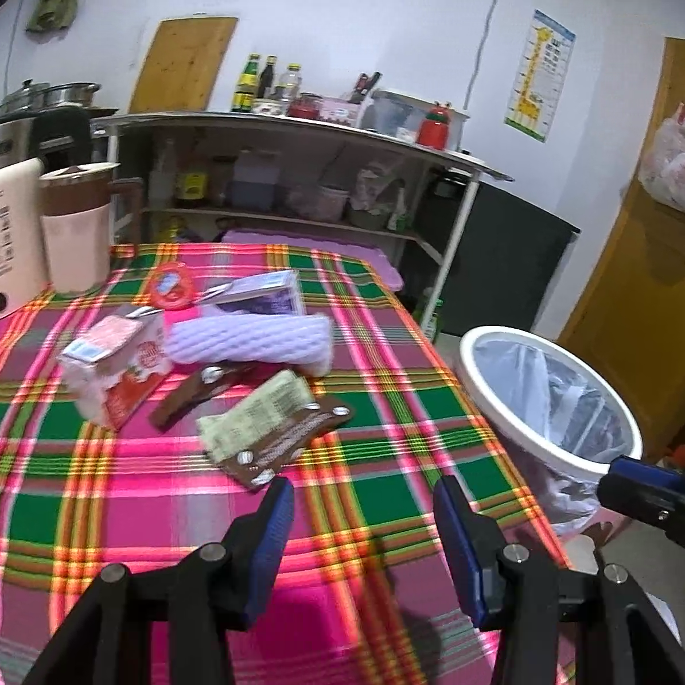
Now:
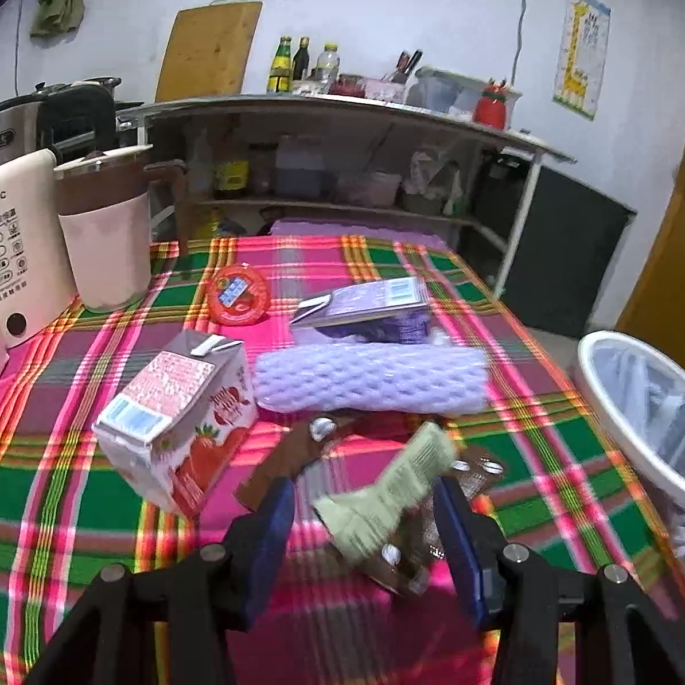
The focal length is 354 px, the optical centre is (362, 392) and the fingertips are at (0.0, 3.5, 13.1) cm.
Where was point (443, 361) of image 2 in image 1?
[294, 324]
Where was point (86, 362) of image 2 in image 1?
[54, 333]
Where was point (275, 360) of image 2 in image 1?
[184, 326]
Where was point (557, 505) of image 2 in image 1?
[403, 447]
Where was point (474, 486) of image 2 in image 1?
[318, 420]
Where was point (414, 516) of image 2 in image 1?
[268, 435]
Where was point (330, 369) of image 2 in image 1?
[218, 331]
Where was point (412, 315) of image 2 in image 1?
[279, 294]
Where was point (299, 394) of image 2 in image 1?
[197, 350]
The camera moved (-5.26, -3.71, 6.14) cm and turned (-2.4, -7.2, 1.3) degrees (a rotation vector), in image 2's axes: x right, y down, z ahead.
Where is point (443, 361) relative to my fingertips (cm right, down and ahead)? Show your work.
Match in image 1: (294, 324)
Lens distortion: small
Corrected for the turn = (294, 324) rotated by (2.4, 7.2, -1.3) degrees = (337, 311)
Parallax in x = 337 - 443 = -106 px
Pixels from centre = 337 - 362 = -25 px
Depth = (focal length * move right - pixels from centre * move ahead) / parallax = (354 * (-5.26) - (-25) * 6.14) / (-106) = (-1862.04 - (-153.5)) / (-106) = -1708.54 / (-106) = 16.1 cm
Right of the camera = (x - centre x) * depth / focal length = (443 - 362) * 16.1 / 354 = 3.7 cm
Down from the camera = (y - centre y) * depth / focal length = (361 - 392) * 16.1 / 354 = -1.4 cm
From the fingertips = (right, down, depth) - fingertips = (3.7, -1.4, 16.1) - (0.0, 3.5, 13.1) = (3.7, -4.9, 3.0) cm
Between the fingers? no
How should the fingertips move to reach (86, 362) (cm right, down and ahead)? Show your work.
Match in image 1: (54, 333)
Lens distortion: too large to triangulate
Depth by eye ~ 19.3 cm
Right of the camera ~ -19.4 cm
Down from the camera ~ -2.1 cm
From the fingertips = (right, down, depth) - fingertips = (-19.4, -2.1, 19.3) - (0.0, 3.5, 13.1) = (-19.4, -5.6, 6.2) cm
Between the fingers? no
